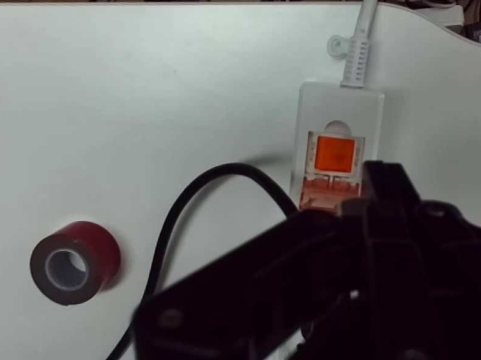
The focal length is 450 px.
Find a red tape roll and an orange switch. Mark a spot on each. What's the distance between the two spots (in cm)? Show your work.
Red tape roll: at (94, 250), depth ≈ 30.1 cm
Orange switch: at (335, 155), depth ≈ 25.9 cm
Offset in the image plane ≈ 17.1 cm
Depth offset = 30.1 - 25.9 = 4.2 cm
Total distance = √(offset in the image plane² + depth offset²) = √(17.1² + 4.2²) = 17.6 cm
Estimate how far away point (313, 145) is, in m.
0.26
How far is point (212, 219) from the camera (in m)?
0.31
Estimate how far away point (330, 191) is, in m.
0.26
